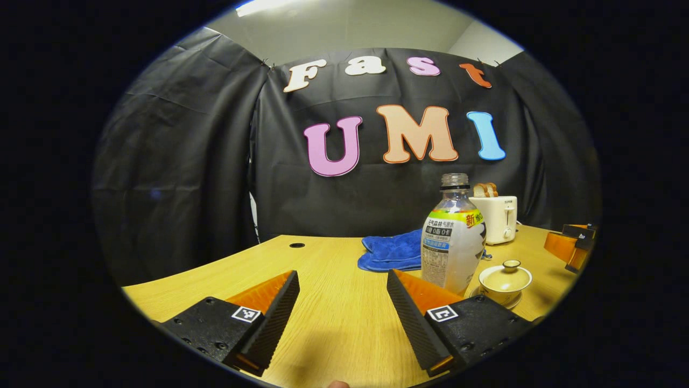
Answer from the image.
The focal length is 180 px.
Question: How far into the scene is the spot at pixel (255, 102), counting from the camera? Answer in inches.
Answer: 31.6 inches

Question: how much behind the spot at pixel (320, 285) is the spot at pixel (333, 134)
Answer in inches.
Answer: 17.9 inches

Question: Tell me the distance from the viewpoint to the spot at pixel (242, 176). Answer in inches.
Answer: 31.5 inches

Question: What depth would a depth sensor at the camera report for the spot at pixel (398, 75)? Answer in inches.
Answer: 26.6 inches

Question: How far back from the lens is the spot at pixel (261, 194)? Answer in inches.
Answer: 30.9 inches

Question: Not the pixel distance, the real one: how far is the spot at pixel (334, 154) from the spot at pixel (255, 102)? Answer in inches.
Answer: 26.7 inches

